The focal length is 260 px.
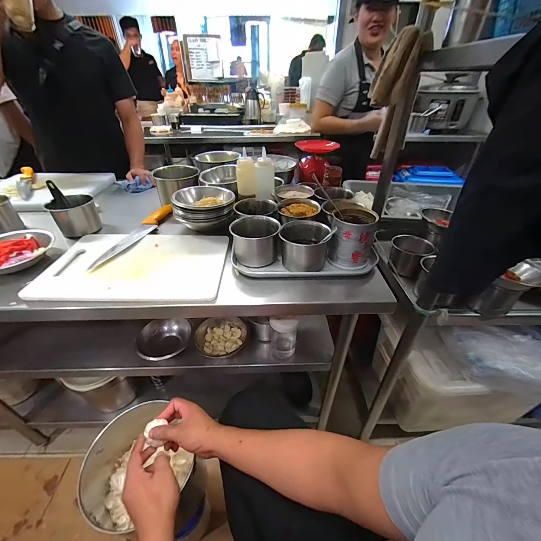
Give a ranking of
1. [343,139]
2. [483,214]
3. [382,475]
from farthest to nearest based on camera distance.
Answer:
1. [343,139]
2. [483,214]
3. [382,475]

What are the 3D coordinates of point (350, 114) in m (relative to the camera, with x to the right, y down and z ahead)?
(0.376, -0.738, 1.240)

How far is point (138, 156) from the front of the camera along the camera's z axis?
118.3 centimetres

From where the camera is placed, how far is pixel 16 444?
1071 millimetres

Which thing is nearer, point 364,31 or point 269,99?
point 364,31

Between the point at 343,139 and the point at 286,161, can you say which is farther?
the point at 343,139

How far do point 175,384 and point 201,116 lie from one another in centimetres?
207.4

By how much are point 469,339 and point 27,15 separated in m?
1.616

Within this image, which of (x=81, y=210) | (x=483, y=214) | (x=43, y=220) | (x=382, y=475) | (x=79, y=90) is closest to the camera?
(x=382, y=475)

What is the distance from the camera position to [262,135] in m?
1.887

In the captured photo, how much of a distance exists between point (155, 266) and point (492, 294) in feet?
2.678

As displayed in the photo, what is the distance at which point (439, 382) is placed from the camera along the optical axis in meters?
0.750

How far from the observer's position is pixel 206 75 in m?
2.157

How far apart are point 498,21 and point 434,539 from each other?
82.4cm

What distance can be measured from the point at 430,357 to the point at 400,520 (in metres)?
0.660

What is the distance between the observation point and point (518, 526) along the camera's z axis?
0.168m

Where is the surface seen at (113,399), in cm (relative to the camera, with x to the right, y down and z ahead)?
(-59.3, 48.9, 99.5)

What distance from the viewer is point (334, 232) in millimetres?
589

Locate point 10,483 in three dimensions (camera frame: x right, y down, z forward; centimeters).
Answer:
(-95.4, 78.1, 96.4)

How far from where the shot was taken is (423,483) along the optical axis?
245 mm

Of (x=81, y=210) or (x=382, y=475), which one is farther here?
(x=81, y=210)

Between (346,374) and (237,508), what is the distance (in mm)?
841

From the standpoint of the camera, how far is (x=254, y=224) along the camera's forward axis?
0.644m
